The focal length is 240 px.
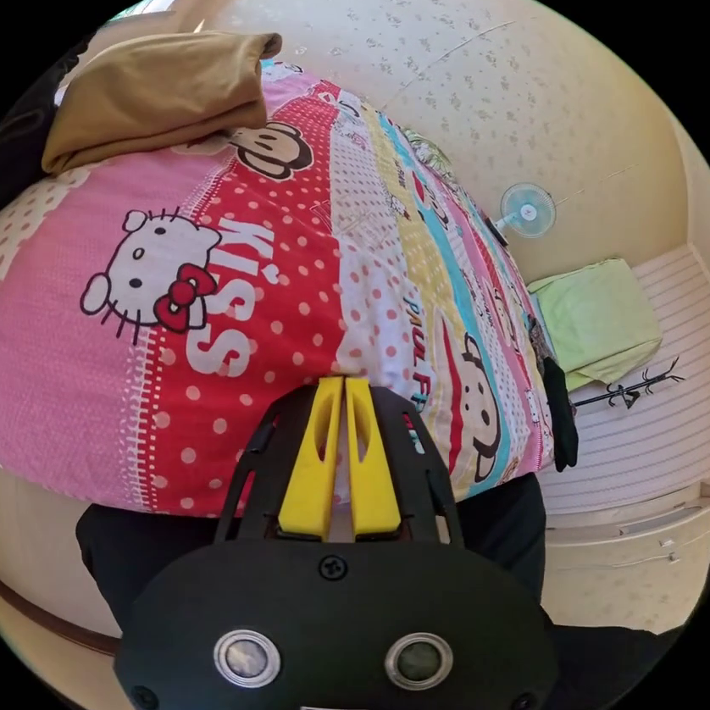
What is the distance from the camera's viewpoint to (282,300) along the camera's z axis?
0.437ft

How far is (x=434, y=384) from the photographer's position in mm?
208

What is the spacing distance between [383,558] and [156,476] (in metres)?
0.102

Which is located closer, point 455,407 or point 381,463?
point 381,463

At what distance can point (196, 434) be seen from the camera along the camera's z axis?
0.296 ft

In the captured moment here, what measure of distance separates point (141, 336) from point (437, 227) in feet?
1.872

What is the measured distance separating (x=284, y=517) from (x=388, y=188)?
1.552 feet

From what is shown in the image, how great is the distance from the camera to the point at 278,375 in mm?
120

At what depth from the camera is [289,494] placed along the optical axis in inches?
2.50

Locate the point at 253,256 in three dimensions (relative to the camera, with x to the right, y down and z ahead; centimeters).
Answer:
(-6.0, -6.1, 13.3)

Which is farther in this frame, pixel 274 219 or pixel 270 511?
pixel 274 219

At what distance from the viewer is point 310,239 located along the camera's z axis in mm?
170

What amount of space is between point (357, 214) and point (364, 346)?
7.06 inches

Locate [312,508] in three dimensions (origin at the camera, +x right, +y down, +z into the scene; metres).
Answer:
(-0.012, 0.045, 0.060)

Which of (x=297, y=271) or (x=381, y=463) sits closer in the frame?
(x=381, y=463)

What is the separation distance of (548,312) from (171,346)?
8.520 ft

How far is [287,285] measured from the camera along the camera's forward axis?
13.9 centimetres

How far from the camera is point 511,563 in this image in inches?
11.60

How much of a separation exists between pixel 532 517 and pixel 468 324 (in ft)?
1.506

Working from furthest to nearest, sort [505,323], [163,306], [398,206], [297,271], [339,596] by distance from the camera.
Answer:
1. [505,323]
2. [398,206]
3. [297,271]
4. [163,306]
5. [339,596]

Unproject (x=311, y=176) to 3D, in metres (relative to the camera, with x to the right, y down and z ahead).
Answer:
(-0.046, -0.204, 0.230)

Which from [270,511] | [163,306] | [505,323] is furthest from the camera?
[505,323]

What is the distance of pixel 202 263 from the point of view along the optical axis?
0.112 m
